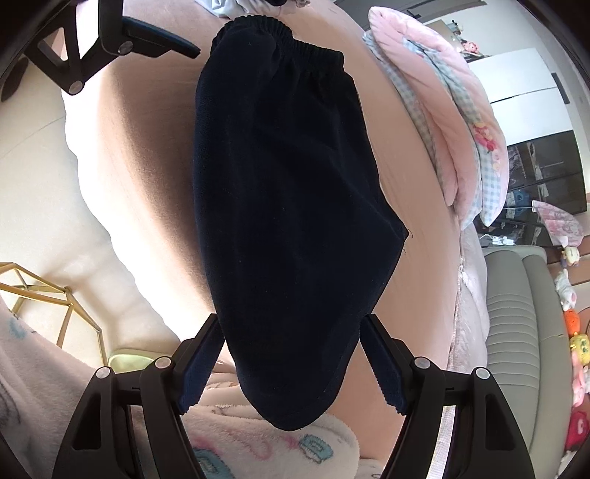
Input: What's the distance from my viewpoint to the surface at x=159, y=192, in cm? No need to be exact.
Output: I'd estimate 11 cm.
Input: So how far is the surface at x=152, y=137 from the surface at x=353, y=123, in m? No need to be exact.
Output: roughly 0.17 m
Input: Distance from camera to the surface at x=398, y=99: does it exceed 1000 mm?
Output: No
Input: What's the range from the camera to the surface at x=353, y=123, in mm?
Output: Somewhere near 187 mm.
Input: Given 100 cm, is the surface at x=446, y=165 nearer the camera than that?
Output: Yes
